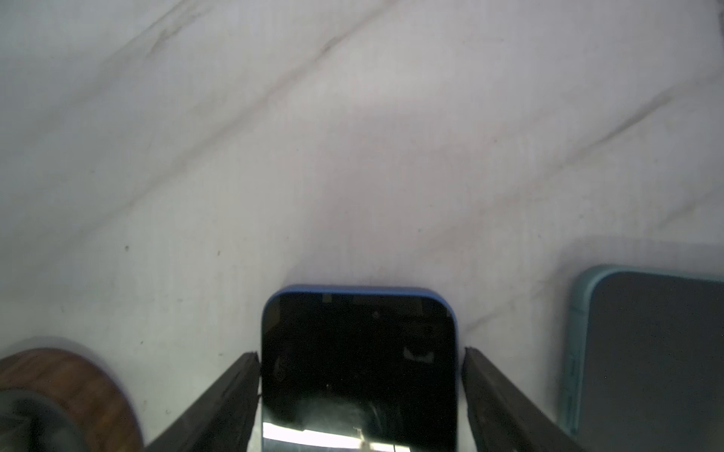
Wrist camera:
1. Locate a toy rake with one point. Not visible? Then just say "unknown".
unknown
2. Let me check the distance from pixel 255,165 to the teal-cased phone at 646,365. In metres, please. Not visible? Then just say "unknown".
approx. 0.157 meters
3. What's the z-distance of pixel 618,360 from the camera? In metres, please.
approx. 0.087 meters
